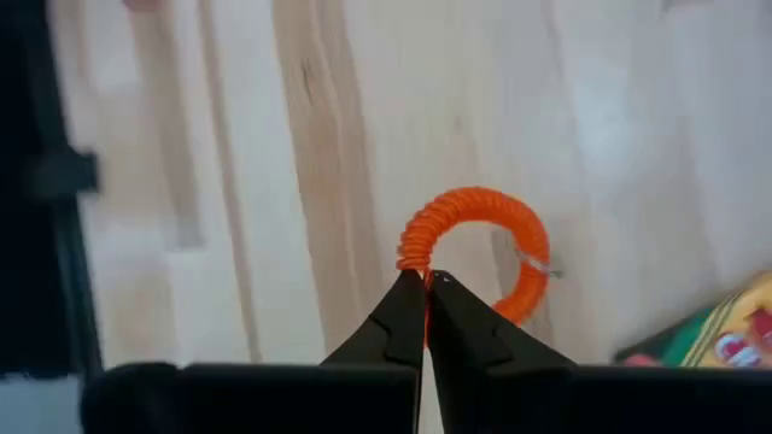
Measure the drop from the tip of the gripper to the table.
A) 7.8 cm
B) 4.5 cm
A
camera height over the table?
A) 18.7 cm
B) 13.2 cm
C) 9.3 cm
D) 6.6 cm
A
